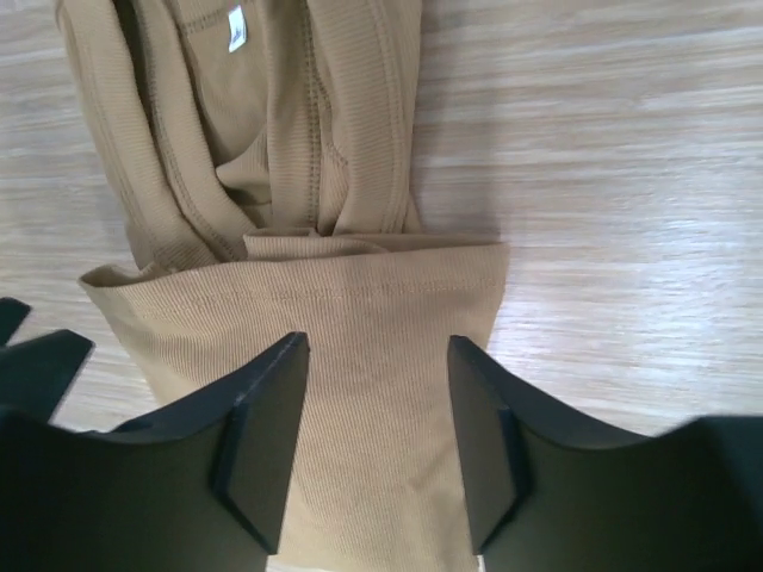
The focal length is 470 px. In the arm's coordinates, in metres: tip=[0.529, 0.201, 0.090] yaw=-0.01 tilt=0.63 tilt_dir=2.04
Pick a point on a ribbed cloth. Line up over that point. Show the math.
Ribbed cloth: at (258, 160)
Spot straight below the gripper: (409, 299)
Offset right in the image ~ -0.073 m
Offset up in the image ~ 0.051 m
Image right, in the arm's axes = (cos(yaw), sin(yaw)) = (cos(-0.01), sin(-0.01)) = (1.000, -0.010)
Image up, in the arm's axes = (-sin(yaw), cos(yaw)) = (0.010, 1.000)
Move = offset right * image right + offset up * image up = -0.073 * (1.000, -0.010) + 0.051 * (0.010, 1.000) = (-0.072, 0.052) m
Goal = tip + move = (0.529, 0.201) + (-0.072, 0.052) = (0.457, 0.253) m
Distance to move = sqrt((-0.072)**2 + 0.052**2) = 0.089 m
Lined up before moving (within 0.02 m)? 0.089 >= 0.02, so no
